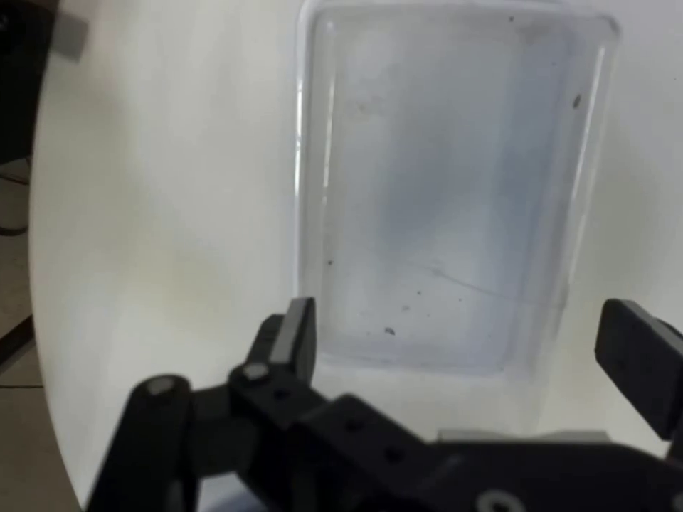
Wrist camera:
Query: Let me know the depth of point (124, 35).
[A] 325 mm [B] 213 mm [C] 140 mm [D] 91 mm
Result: B
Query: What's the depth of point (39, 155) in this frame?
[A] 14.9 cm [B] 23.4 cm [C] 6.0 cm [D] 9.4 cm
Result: B
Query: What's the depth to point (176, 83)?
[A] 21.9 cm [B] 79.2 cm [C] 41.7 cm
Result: A
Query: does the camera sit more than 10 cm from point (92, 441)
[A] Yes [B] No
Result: A
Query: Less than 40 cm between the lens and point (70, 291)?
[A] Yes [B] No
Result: A
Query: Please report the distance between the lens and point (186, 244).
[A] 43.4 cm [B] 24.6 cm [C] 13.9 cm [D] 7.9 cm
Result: B
